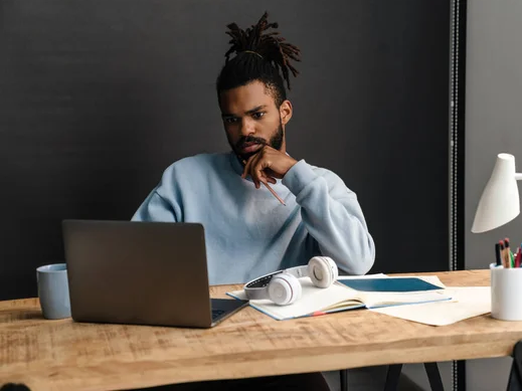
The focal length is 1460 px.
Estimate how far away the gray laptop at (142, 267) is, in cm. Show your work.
Opposite edges: (70, 297), (245, 303)
True size ≈ 34.0 cm
Size in the image = √((245 − 70)² + (303 − 297)²) = 175 px
Depth = focal length × true size ÷ size in the image = 1460 × 34.0 ÷ 175 = 283.7 cm
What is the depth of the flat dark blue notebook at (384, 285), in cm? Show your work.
Opposite edges: (342, 284), (434, 284)
True size ≈ 19.6 cm
Size in the image = 434 − 342 = 92 px
Depth = focal length × true size ÷ size in the image = 1460 × 19.6 ÷ 92 = 311.0 cm
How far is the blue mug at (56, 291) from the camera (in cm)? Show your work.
Opposite edges: (51, 264), (56, 319)
True size ≈ 11.1 cm
Size in the image = √((56 − 51)² + (319 − 264)²) = 55 px
Depth = focal length × true size ÷ size in the image = 1460 × 11.1 ÷ 55 = 294.7 cm
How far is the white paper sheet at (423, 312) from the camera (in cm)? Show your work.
Opposite edges: (386, 315), (488, 286)
True size ≈ 21.1 cm
Size in the image = √((488 − 386)² + (315 − 286)²) = 106 px
Depth = focal length × true size ÷ size in the image = 1460 × 21.1 ÷ 106 = 290.6 cm
